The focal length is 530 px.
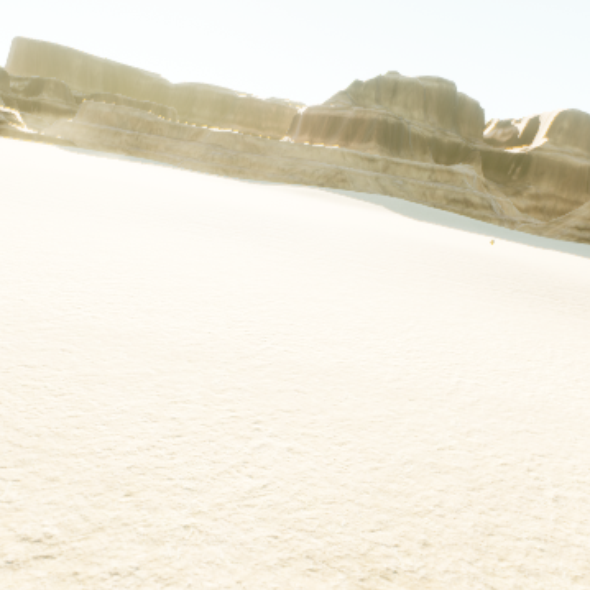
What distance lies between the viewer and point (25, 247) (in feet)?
46.5

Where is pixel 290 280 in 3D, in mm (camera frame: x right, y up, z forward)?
(-202, 406, 16663)

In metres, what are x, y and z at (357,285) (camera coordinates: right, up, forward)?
(2.05, 0.26, 18.01)

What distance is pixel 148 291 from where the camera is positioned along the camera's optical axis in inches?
479

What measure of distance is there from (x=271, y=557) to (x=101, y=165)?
6704 centimetres

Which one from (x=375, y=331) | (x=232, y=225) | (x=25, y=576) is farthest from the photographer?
(x=232, y=225)

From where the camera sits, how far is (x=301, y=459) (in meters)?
6.20

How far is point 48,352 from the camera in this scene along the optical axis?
7.71 metres

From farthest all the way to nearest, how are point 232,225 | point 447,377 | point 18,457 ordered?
point 232,225, point 447,377, point 18,457

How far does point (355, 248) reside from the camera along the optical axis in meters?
27.9

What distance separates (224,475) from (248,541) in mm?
1027

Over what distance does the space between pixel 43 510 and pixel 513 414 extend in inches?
296

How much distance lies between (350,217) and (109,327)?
4424 centimetres

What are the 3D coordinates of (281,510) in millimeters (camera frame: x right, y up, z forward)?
(-140, -2180, 5150)

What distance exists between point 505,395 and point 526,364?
2.79 metres

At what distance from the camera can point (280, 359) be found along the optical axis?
31.0ft

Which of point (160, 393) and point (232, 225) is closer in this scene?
point (160, 393)

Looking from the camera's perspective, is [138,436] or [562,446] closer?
[138,436]

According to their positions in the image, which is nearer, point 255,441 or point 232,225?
point 255,441

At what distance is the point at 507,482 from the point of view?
22.0 feet

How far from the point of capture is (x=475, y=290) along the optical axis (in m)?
21.8

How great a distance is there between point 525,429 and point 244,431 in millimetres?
4716

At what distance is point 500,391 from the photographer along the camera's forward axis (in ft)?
33.1
